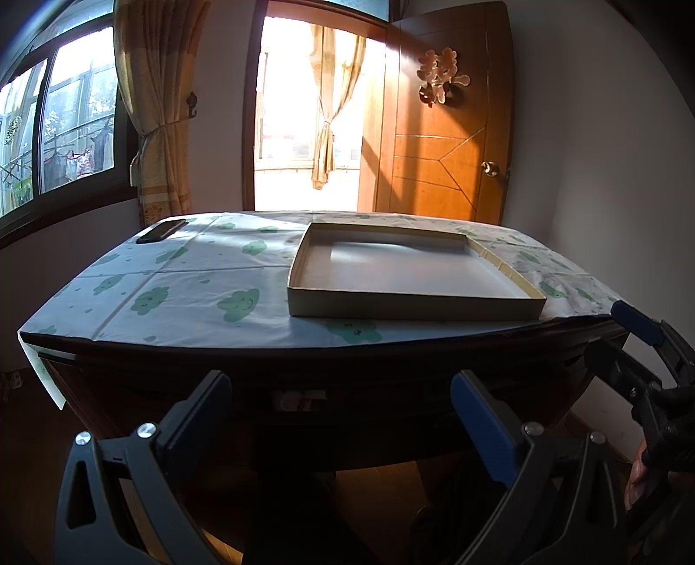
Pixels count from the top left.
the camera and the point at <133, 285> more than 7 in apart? Yes
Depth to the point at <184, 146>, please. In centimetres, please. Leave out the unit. 85.0
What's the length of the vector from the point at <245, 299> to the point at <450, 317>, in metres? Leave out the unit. 0.221
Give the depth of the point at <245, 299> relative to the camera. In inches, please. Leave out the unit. 11.0
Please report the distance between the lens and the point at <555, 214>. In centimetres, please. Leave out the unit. 77.6
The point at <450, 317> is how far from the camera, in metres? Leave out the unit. 0.263
